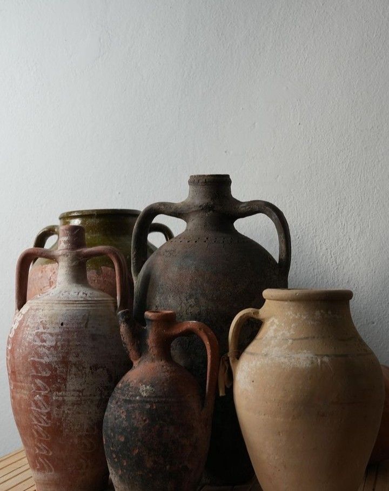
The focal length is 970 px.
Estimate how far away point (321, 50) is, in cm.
177.4
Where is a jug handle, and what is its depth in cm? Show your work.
Position in the image: (210, 357)
Opposite edges: (194, 320), (208, 420)
Span in the image = sqrt((208 - 194)**2 + (420 - 320)**2) = 101 px
Physical span ~ 14.7 cm
Distance from the camera = focal length * physical span / span in the image = 970 * 14.7 / 101 = 141.2 cm
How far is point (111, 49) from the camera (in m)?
1.979
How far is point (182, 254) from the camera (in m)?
1.532
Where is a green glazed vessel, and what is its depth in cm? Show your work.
Position in the image: (95, 235)
Opposite edges: (29, 275), (160, 223)
Span in the image = sqrt((160 - 29)**2 + (275 - 223)**2) = 141 px
Physical span ~ 24.7 cm
Distance from the camera = focal length * physical span / span in the image = 970 * 24.7 / 141 = 169.9 cm
